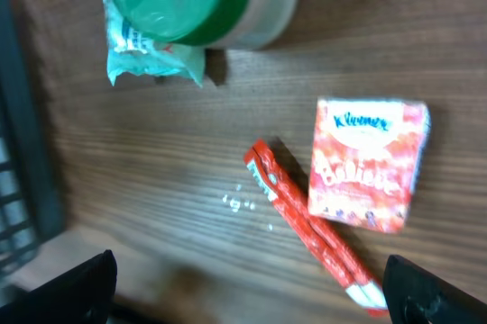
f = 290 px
In the camera on the hand, the pale green packet is how much up or down from the gripper center line?
Up by 2.1 in
distance camera the pale green packet
7.5 in
Left or right of the gripper: the pale green packet?
Left
